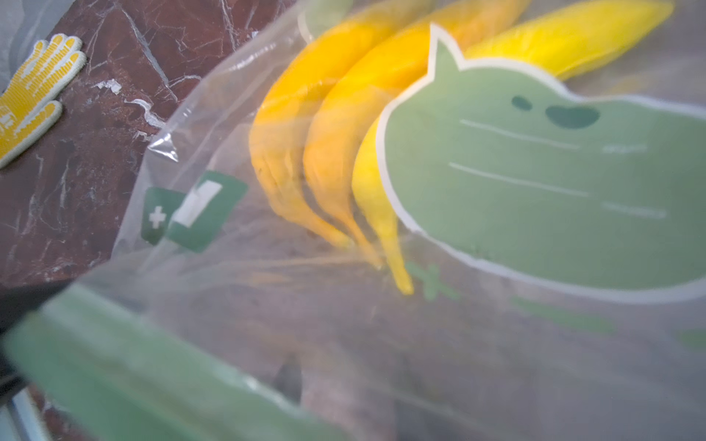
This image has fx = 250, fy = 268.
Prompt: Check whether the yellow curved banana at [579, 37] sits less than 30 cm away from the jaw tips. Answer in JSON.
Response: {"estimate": true}

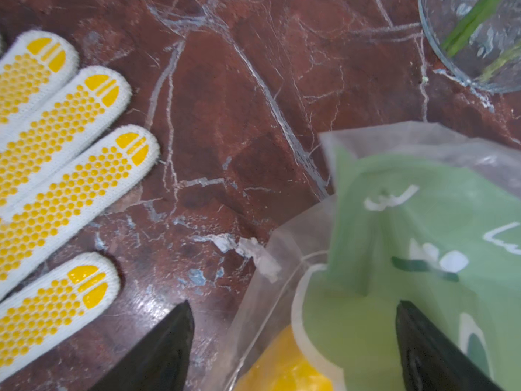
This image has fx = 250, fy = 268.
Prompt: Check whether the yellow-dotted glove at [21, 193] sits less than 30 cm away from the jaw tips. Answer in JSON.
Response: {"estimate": true}

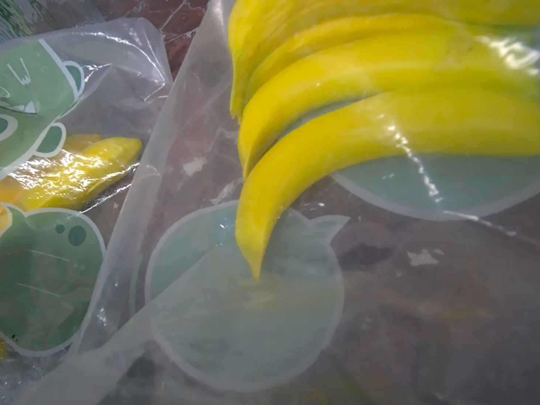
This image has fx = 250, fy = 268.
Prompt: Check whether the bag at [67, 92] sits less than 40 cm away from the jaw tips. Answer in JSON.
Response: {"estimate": true}

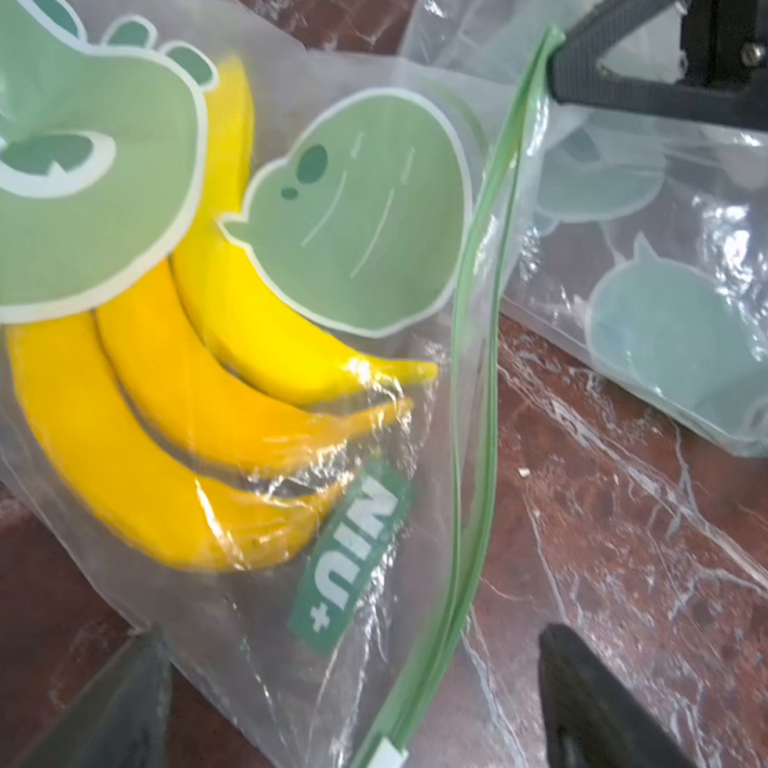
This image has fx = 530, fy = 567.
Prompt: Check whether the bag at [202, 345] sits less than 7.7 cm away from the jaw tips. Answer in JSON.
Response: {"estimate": false}

